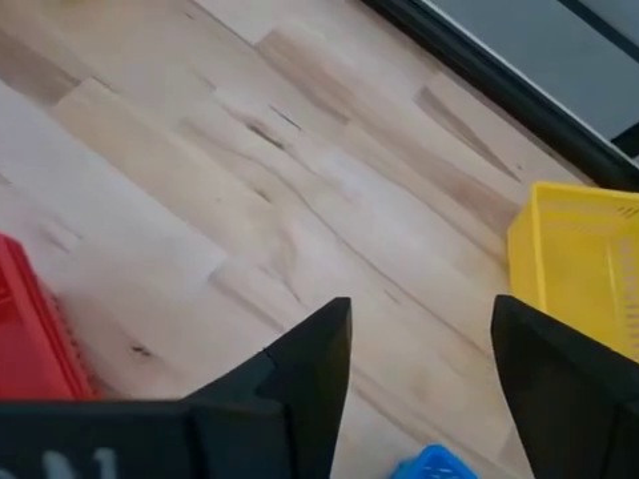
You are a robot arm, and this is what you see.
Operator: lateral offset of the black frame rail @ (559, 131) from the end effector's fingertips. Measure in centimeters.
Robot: Something like 13.2 cm right.
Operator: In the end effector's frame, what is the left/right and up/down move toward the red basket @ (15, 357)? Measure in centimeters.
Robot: The gripper should go 20.6 cm left and 8.1 cm down.
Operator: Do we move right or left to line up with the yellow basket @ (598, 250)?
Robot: Right for the yellow basket @ (598, 250).
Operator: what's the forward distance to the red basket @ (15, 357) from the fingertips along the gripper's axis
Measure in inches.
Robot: Close to 3.7 in.
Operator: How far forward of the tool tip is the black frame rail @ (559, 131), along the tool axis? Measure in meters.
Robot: About 0.266 m along the axis.
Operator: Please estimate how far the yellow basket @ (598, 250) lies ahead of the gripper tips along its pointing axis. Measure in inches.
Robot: 8.5 in forward.
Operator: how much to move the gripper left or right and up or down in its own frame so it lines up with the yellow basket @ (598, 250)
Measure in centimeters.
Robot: It's 15.5 cm right and 6.9 cm down.
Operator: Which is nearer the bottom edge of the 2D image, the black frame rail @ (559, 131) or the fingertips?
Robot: The fingertips are closer to the bottom edge than the black frame rail @ (559, 131).
